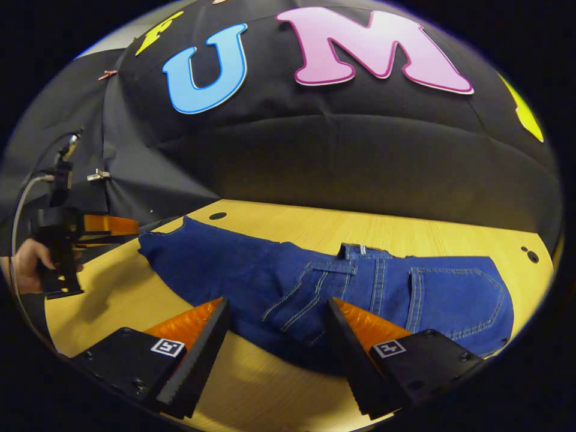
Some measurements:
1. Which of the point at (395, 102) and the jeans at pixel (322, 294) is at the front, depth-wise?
jeans at pixel (322, 294)
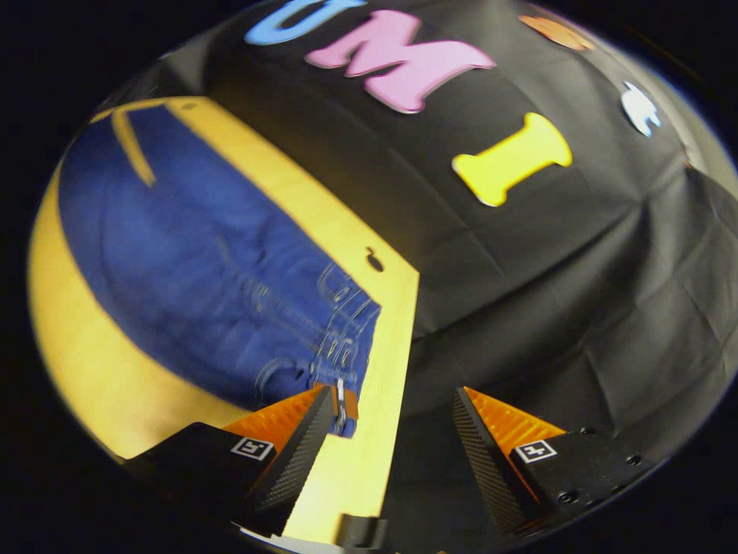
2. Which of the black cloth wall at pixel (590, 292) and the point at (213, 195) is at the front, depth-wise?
point at (213, 195)
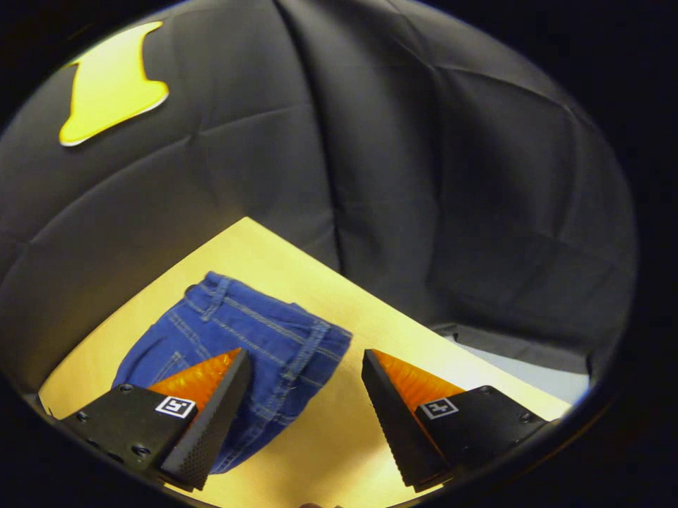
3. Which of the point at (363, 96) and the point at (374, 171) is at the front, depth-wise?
point at (363, 96)
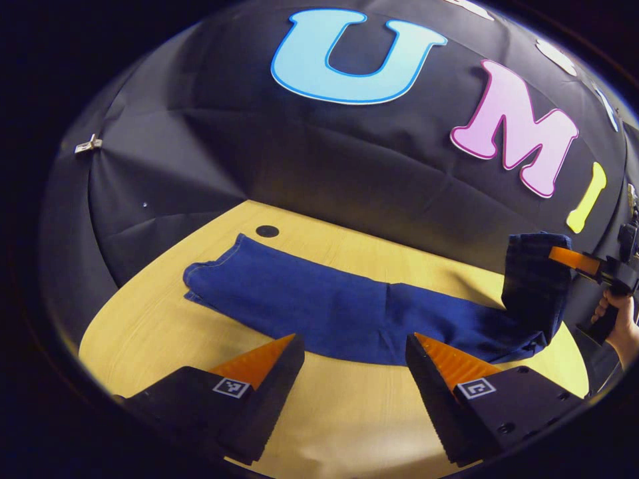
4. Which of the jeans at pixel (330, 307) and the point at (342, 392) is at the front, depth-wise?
point at (342, 392)
